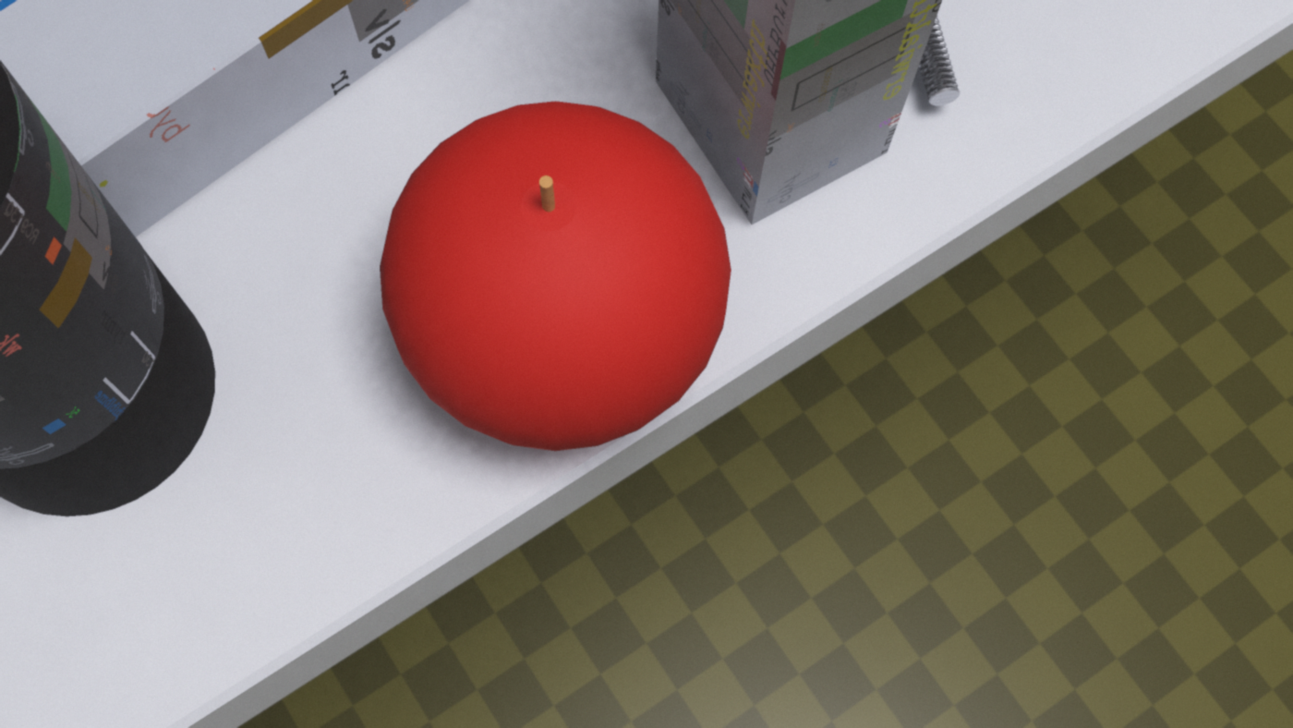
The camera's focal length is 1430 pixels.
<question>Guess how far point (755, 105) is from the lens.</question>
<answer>12.0 in</answer>
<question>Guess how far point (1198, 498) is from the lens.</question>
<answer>37.7 in</answer>
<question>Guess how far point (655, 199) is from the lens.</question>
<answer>11.0 in</answer>
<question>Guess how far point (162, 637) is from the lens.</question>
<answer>12.3 in</answer>
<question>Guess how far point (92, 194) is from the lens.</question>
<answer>10.3 in</answer>
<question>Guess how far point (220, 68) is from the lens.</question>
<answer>12.5 in</answer>
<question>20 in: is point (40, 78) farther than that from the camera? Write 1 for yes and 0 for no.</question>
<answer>0</answer>
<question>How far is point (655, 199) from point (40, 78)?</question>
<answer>5.7 in</answer>
